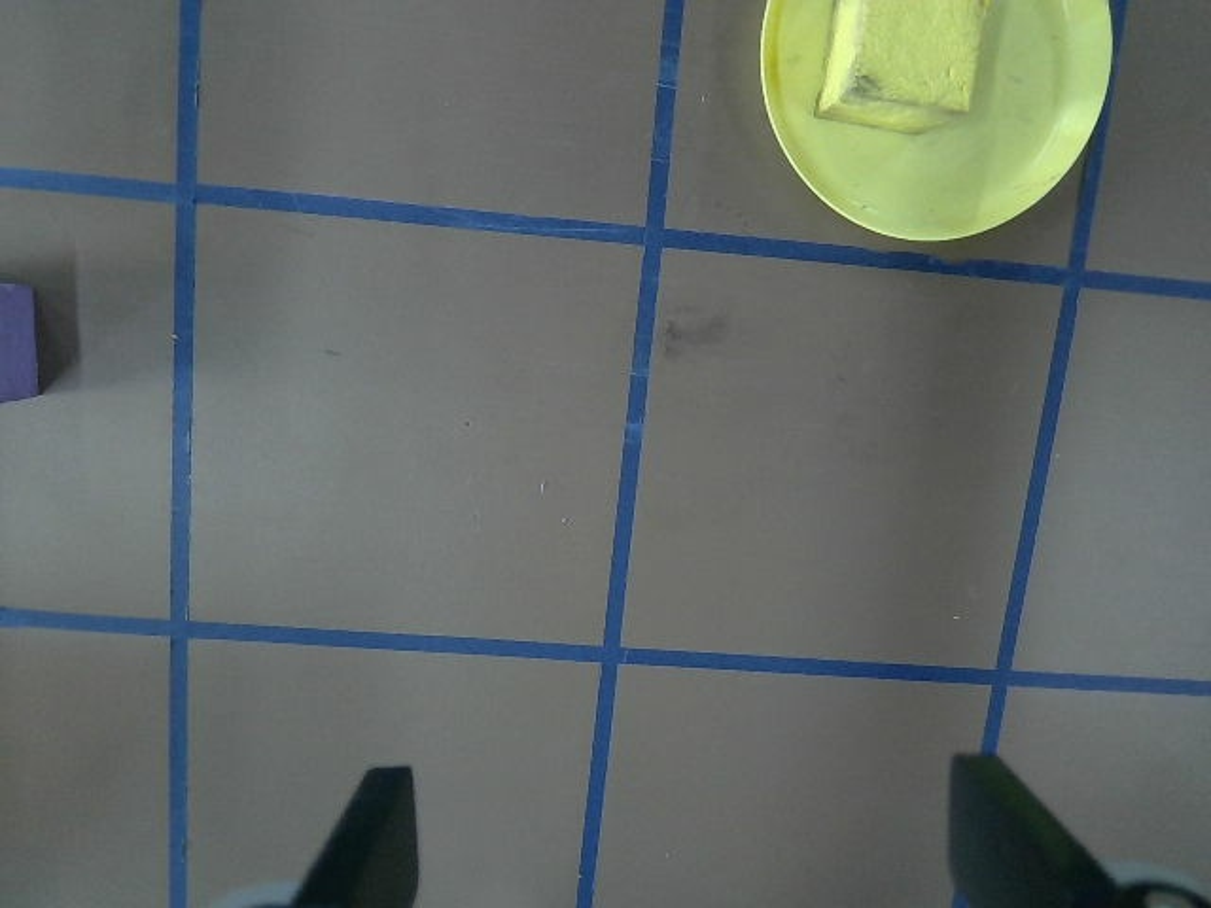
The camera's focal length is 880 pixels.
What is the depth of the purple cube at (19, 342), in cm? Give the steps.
Physical size ≈ 5.9 cm
Opposite edges: (19, 284), (19, 400)
Size in pixels = 400 - 284 = 116 px
Distance from the camera = focal length * physical size / size in pixels = 880 * 5.9 / 116 = 44.8 cm
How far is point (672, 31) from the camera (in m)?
0.449
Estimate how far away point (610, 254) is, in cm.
46.7
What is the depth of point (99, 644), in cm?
48.9
